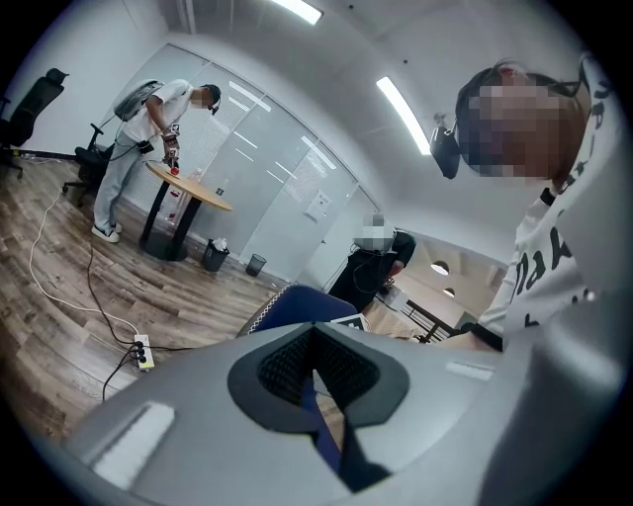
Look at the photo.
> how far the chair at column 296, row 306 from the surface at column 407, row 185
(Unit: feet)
13.6
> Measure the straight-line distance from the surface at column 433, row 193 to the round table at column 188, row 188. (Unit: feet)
13.2
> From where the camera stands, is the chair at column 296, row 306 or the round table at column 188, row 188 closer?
chair
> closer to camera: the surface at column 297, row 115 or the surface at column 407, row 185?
surface at column 297, row 115
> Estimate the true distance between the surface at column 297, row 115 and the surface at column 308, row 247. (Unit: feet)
7.3
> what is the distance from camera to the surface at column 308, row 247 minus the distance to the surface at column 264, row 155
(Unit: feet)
2.8
